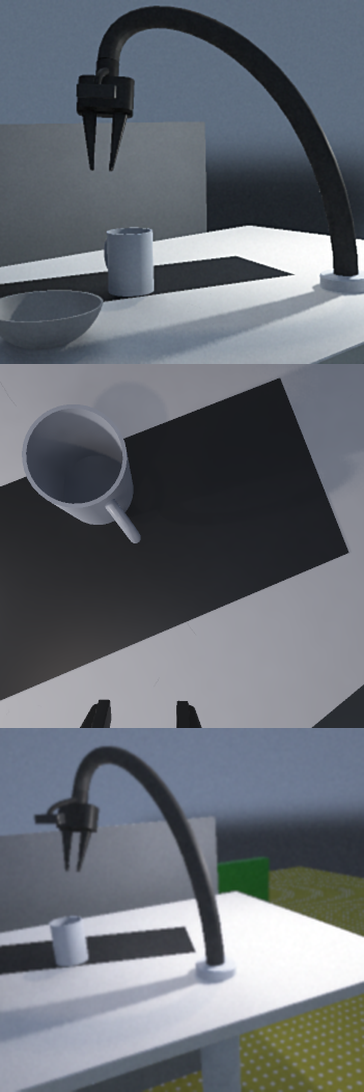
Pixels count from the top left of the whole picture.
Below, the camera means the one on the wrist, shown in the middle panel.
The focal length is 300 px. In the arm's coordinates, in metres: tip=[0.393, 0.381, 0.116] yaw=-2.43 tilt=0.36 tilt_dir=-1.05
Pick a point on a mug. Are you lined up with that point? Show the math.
Mug: pixel (81, 466)
Where the gripper would land: (146, 620)
Error right in the picture ~ -0.069 m
Error up in the picture ~ 0.162 m
Picture right, in the arm's axes = (cos(yaw), sin(yaw)) = (cos(-2.43), sin(-2.43)) = (-0.757, -0.653)
Picture up, in the arm's axes = (-sin(yaw), cos(yaw)) = (0.653, -0.757)
Move = error right * picture right + error up * picture up = -0.069 * (-0.757, -0.653) + 0.162 * (0.653, -0.757) = (0.158, -0.078) m
Target = tip + move = (0.393, 0.381) + (0.158, -0.078) = (0.551, 0.303) m
Distance to move = sqrt(0.158**2 + (-0.078)**2) = 0.176 m
Lined up (within 0.02 m)? 0.176 >= 0.02, so no
